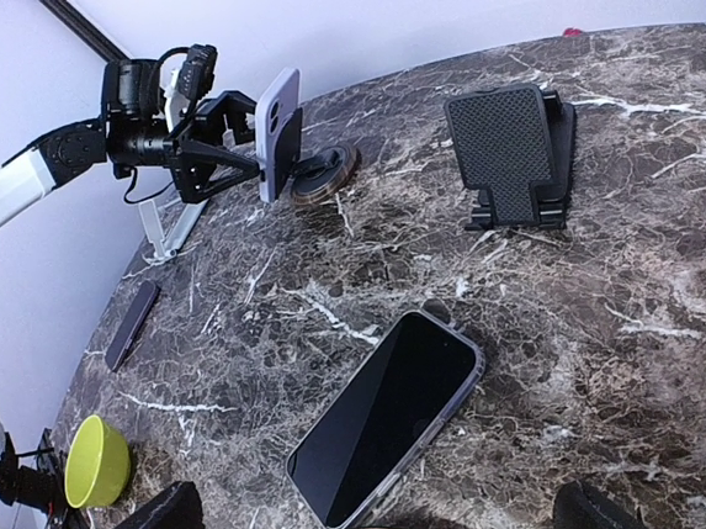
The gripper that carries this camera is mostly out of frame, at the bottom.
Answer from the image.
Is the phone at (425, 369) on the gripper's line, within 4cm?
no
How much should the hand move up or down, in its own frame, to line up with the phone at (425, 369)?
down 6.4cm
